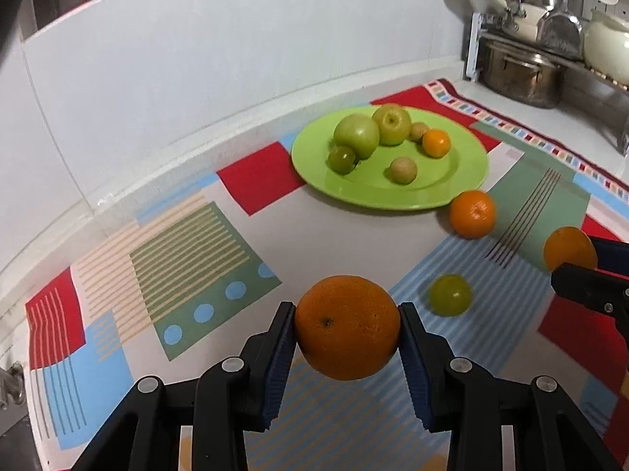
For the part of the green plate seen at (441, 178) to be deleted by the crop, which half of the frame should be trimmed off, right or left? right
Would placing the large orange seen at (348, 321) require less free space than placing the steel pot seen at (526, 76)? yes
